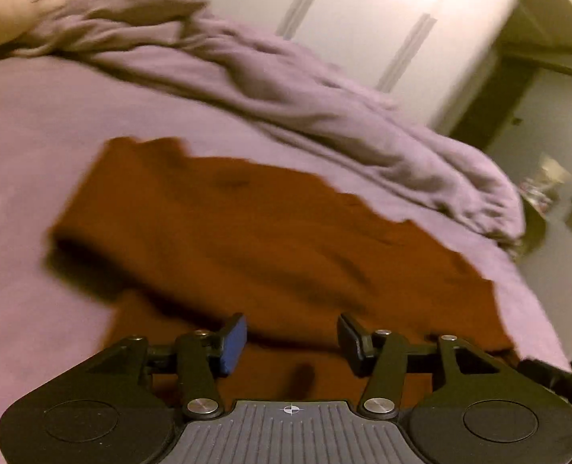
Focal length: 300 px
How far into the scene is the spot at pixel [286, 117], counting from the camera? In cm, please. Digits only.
51.2
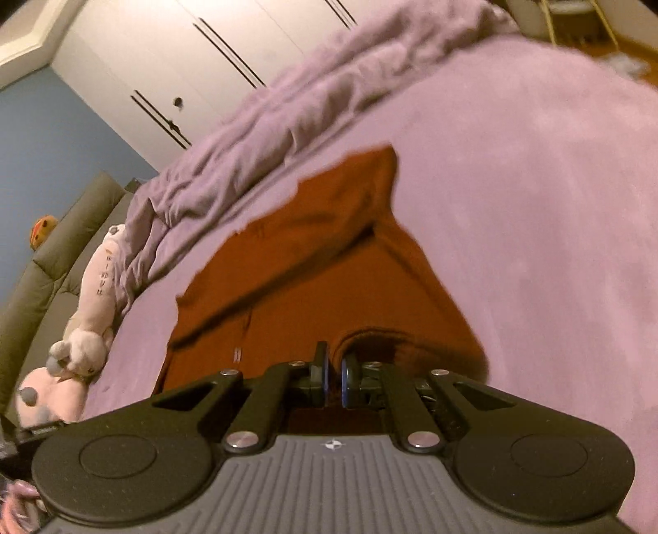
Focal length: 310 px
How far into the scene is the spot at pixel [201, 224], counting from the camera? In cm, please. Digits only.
74.7
